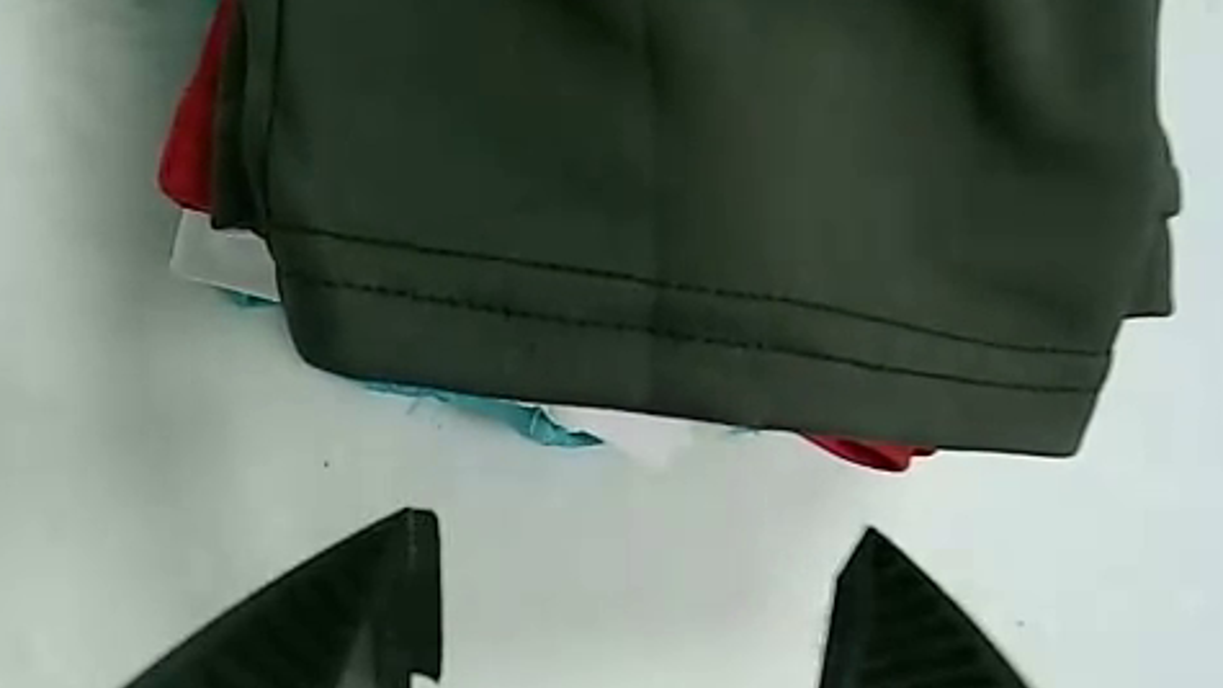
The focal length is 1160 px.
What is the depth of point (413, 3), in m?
0.154
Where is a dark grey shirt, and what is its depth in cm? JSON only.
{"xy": [714, 50], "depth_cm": 15.0}
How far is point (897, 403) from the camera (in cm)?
16.5
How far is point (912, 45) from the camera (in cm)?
17.5
